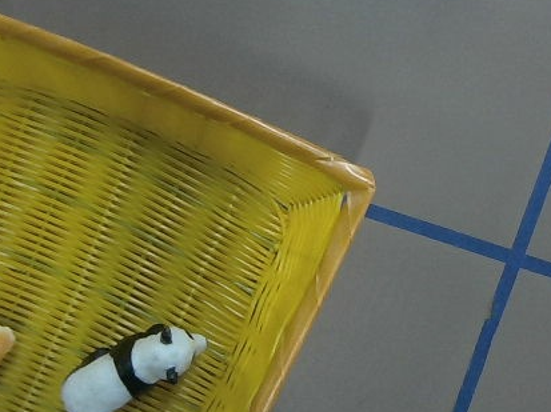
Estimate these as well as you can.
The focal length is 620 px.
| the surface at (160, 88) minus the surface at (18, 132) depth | -62 mm. |
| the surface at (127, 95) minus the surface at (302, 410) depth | -71 mm. |
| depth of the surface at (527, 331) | 420 mm. |
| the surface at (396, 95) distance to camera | 402 mm. |
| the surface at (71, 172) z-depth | 401 mm. |
